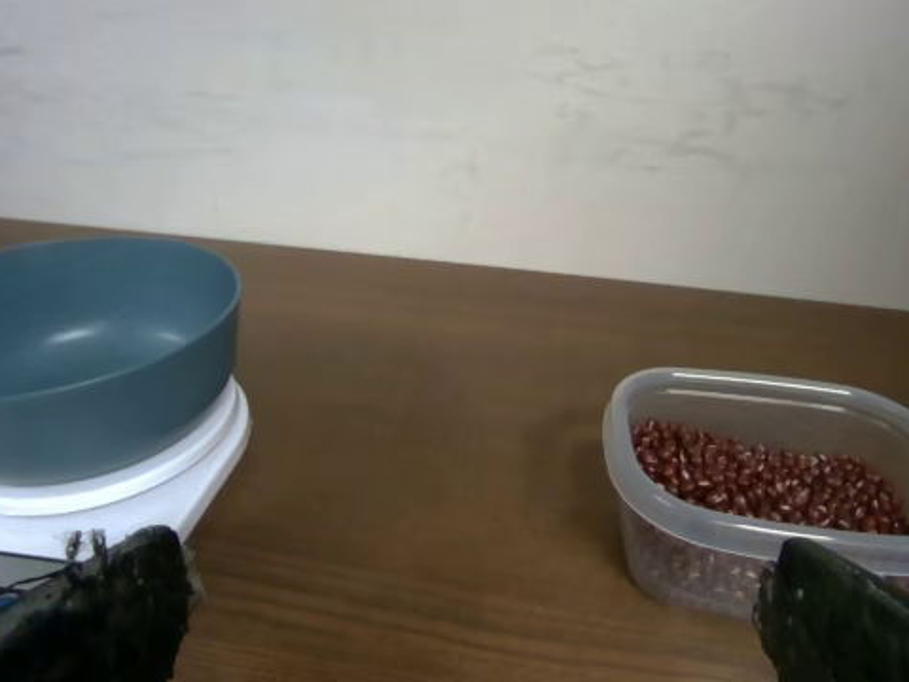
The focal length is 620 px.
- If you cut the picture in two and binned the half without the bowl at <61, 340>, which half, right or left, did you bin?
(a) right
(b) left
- (a)
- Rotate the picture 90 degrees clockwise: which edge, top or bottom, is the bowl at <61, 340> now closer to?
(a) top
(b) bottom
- (a)
